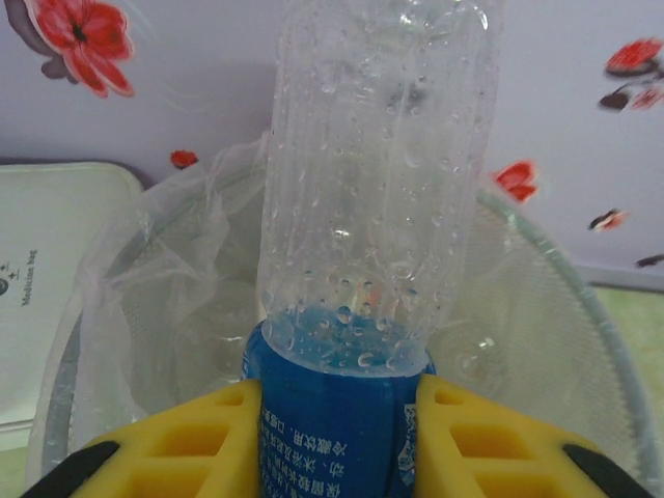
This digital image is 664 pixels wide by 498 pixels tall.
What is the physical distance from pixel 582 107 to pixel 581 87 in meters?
0.022

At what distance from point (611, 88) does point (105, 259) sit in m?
0.387

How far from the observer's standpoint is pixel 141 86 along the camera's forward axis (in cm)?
34.8

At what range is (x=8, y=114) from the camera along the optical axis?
0.381 m

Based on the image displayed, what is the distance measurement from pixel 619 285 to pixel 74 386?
66.0 cm

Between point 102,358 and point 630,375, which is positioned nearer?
point 102,358

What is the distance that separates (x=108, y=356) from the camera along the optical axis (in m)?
0.158

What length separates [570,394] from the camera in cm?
21.0

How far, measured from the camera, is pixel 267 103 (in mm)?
360

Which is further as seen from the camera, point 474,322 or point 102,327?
point 474,322

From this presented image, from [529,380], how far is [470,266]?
0.253 ft

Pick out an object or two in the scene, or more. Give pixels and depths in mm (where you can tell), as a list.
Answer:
- bin (583, 289): 215 mm
- blue-labelled bottle (374, 208)
- white lidded box (51, 280): 357 mm

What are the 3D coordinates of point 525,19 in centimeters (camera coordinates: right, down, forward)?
(13.7, -16.2, 28.6)

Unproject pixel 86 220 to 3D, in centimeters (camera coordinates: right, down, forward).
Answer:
(-23.4, -2.7, 38.6)

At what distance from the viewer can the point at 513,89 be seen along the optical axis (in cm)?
33.7

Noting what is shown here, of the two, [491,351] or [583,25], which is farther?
[583,25]

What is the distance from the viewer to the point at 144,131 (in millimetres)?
394

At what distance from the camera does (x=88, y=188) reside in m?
0.403
